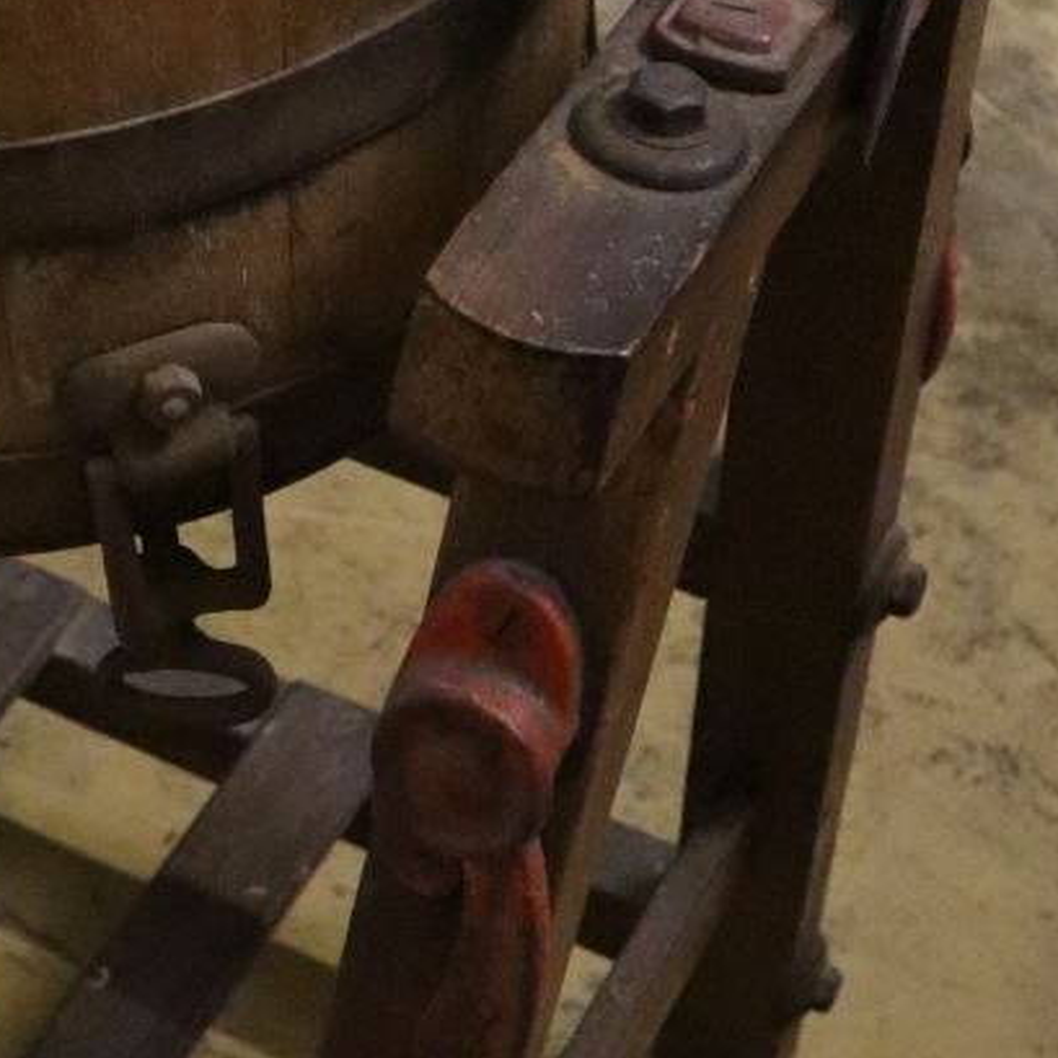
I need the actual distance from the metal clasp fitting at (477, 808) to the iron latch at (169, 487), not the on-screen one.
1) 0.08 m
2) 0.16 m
2)
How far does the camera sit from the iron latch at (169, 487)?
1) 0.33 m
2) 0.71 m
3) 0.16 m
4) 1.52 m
4)
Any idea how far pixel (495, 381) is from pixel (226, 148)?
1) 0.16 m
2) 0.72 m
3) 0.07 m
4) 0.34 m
1)
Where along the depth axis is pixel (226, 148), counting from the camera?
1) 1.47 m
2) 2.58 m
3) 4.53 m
1)
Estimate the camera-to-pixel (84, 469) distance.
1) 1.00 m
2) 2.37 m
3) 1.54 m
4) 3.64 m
3)
